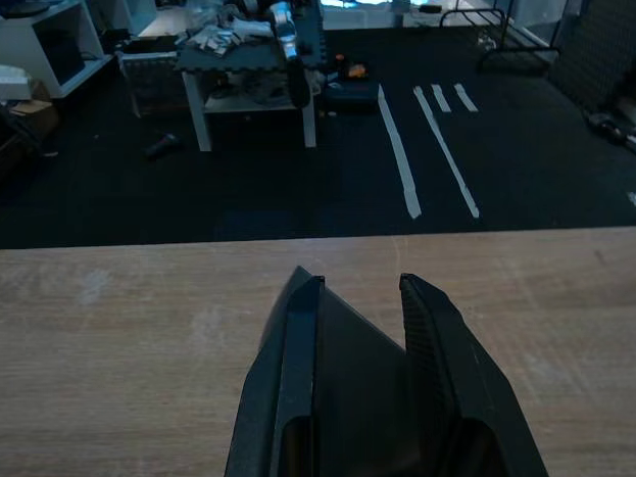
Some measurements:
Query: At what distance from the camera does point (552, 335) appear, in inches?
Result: 9.5 inches
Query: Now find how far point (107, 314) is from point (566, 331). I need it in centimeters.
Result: 27.7 centimeters
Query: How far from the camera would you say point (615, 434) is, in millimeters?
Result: 206 millimeters
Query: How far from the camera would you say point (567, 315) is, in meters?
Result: 0.252 meters
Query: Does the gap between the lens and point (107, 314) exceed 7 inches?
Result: Yes
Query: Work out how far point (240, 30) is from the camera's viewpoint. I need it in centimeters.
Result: 122.2 centimeters
